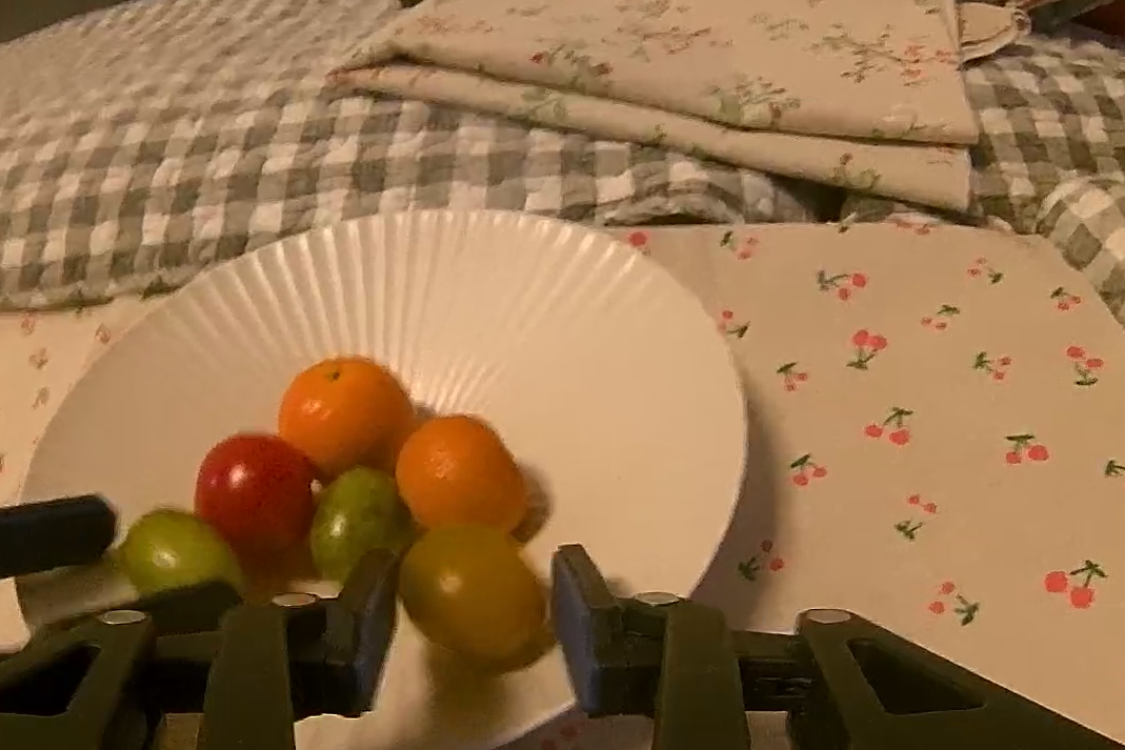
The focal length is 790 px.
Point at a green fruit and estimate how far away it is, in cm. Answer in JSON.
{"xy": [359, 511], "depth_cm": 20.7}
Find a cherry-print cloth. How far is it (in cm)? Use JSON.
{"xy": [973, 468], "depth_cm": 19.4}
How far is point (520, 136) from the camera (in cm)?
33.8
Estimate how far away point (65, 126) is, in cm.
40.6
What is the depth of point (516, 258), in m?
0.272
